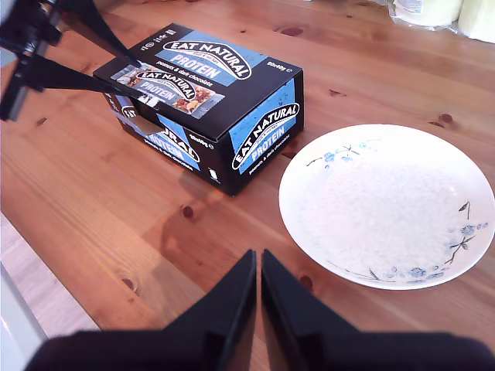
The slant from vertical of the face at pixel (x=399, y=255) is 87°.
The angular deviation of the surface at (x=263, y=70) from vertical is 88°.
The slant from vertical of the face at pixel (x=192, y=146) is 0°.
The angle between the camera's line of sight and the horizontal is 50°.
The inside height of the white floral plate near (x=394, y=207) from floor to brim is 0.029 m.
